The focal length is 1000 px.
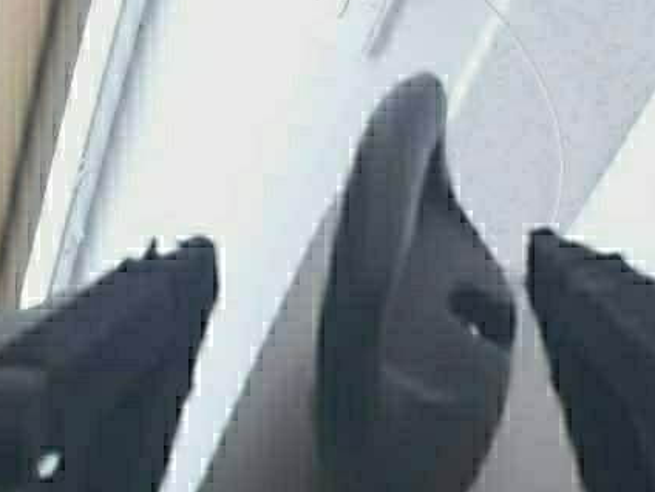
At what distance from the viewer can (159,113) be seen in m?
0.586

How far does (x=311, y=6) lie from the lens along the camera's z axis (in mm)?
503

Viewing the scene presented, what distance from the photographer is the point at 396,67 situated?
501mm

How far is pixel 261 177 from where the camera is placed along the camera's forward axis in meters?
0.578

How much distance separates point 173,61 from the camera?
571 millimetres
